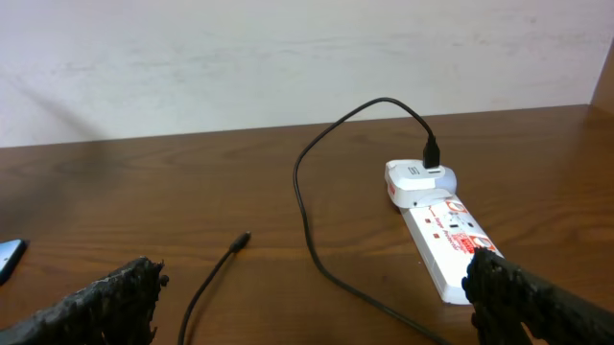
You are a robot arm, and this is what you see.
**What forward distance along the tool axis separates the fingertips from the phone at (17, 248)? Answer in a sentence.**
The axial distance from the jaws to the phone at (17, 248) is 211 millimetres.

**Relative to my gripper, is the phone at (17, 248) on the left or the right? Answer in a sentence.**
Relative to the gripper, the phone at (17, 248) is on the left.

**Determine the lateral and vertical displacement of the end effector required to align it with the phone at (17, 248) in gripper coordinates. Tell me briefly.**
Move the gripper 329 millimetres left and 157 millimetres down.

